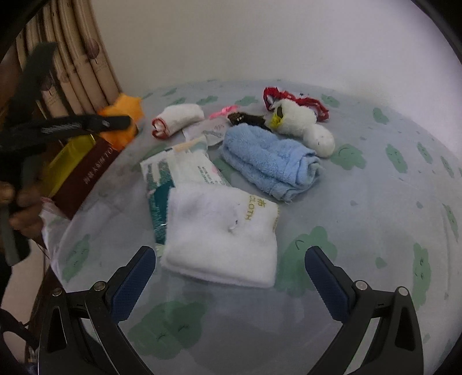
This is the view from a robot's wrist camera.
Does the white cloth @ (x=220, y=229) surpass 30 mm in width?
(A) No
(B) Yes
(B)
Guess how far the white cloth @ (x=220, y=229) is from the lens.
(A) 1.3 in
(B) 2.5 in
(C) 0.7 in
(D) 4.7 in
(D)
